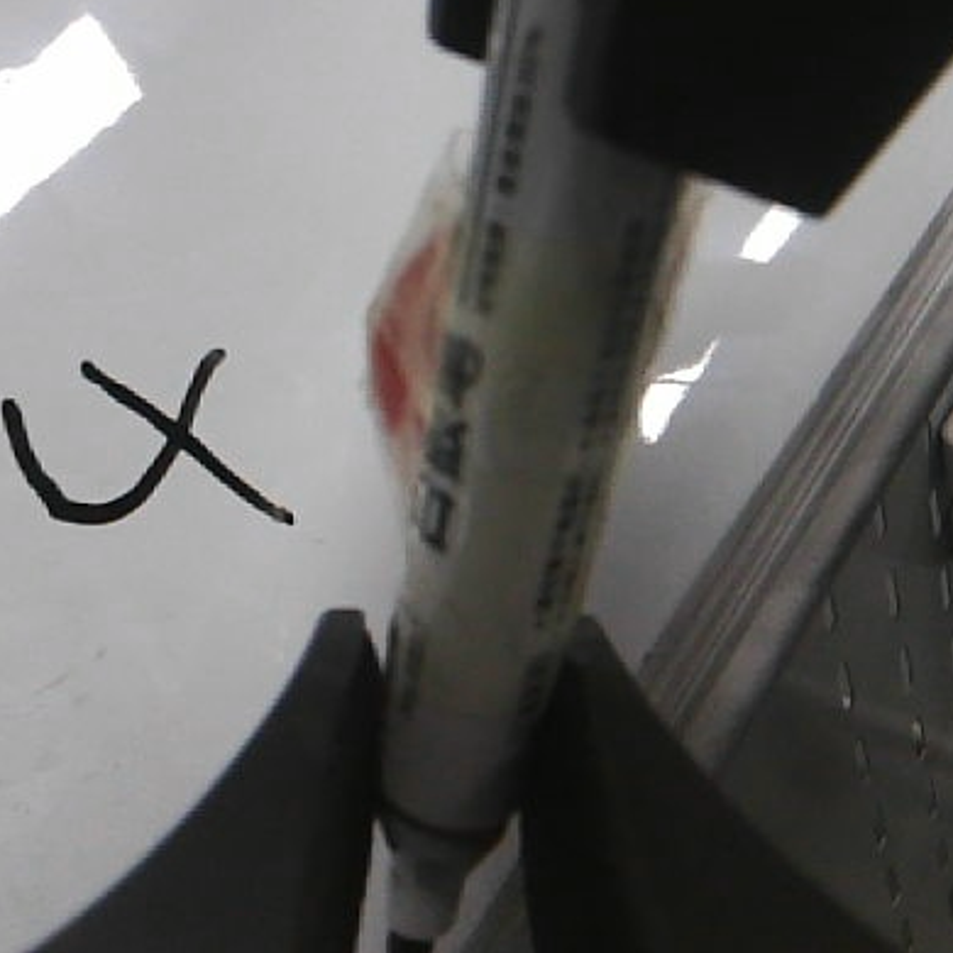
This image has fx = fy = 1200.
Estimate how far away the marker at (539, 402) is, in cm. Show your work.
True size ≈ 1.5 cm
Edge pixels: (436, 385), (628, 417)
Size in the image = √((628 − 436)² + (417 − 385)²) = 195 px
Distance from the camera = focal length × true size / size in the image = 1200 × 1.5 / 195 = 9.2 cm
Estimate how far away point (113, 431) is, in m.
0.198
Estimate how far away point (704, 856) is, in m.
0.075
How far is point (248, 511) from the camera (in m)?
0.199
